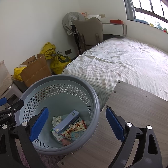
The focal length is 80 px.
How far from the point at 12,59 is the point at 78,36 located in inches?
44.35

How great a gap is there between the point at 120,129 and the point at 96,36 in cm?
121.1

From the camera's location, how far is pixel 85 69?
48.7cm

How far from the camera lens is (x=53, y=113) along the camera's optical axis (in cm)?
37.2

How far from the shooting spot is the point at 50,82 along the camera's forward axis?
0.947 ft

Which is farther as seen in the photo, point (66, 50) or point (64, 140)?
point (66, 50)

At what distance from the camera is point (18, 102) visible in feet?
0.388

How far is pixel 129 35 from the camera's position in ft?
3.816

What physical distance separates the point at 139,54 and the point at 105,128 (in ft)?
2.566

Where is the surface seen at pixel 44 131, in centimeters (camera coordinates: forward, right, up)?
(30.7, -19.0, -23.3)

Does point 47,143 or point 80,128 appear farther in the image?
point 80,128

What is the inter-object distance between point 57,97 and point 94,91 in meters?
0.193

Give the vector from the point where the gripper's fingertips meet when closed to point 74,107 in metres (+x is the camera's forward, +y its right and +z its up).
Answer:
(0.246, -0.037, -0.074)

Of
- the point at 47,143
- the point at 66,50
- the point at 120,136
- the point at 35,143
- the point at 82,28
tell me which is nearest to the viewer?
the point at 120,136

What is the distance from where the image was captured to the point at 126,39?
1.056 m

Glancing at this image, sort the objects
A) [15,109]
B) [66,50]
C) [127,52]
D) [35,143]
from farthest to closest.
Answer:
[66,50] > [127,52] > [35,143] > [15,109]

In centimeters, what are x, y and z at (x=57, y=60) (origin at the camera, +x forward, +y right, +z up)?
(117.8, -41.8, 38.2)

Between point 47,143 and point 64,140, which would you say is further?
point 64,140

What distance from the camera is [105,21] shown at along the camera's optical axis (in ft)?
3.958

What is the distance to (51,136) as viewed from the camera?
0.317 meters

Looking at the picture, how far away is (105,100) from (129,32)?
1549mm

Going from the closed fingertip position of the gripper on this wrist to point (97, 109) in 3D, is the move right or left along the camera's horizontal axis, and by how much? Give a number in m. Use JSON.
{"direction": "right", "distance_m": 0.041}

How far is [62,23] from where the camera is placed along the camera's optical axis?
1.118 m

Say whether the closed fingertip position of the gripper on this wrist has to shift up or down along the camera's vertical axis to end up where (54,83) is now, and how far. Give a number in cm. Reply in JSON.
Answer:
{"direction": "up", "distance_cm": 4.2}

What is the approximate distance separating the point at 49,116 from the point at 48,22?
54.43 inches

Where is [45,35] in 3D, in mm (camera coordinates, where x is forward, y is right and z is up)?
(990, -606, 793)

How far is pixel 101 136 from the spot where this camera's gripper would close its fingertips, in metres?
0.092
